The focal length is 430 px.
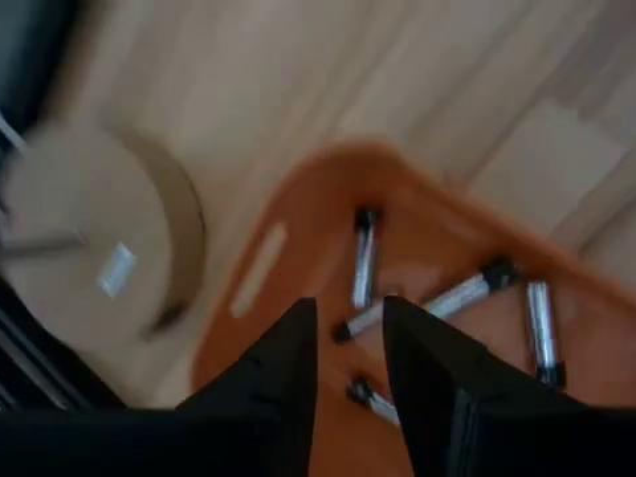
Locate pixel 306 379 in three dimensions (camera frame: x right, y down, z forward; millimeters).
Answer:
(-2, 25, 76)

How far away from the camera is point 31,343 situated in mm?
296

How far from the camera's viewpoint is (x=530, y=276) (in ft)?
0.648

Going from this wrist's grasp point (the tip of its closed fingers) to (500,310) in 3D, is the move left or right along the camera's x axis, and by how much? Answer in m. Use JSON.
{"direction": "right", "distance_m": 0.080}

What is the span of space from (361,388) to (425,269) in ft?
0.232

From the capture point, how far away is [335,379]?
23.6cm

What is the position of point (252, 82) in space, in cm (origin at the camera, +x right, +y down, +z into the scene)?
(-3.6, -8.6, 23.5)

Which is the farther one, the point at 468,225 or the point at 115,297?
the point at 115,297

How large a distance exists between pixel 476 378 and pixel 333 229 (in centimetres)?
15.6

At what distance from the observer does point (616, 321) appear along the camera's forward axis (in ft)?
0.624

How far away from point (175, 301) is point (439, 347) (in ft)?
0.660

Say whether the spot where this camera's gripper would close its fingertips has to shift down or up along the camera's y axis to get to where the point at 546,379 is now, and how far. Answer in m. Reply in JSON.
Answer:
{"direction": "down", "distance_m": 0.042}

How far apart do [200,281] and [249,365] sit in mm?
204

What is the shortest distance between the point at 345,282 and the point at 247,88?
12.0cm

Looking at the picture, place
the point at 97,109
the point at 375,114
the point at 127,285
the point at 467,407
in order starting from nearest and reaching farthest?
the point at 467,407
the point at 375,114
the point at 127,285
the point at 97,109

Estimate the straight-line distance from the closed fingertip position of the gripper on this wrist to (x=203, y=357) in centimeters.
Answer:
9.1

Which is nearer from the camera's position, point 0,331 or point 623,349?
point 623,349

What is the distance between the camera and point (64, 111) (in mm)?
282

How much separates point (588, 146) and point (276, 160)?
149 mm

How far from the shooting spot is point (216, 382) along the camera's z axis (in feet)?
0.211

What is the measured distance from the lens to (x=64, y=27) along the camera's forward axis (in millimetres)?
262

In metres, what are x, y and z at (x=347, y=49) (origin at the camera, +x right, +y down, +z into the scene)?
(0.015, -0.095, 0.216)

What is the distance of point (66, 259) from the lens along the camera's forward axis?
25.5 cm

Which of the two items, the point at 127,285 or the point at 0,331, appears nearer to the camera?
the point at 127,285

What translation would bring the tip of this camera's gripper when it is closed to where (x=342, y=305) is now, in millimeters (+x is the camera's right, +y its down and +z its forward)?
(6, 16, 121)

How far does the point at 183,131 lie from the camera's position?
25.4cm

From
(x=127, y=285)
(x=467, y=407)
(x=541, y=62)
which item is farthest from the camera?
(x=127, y=285)
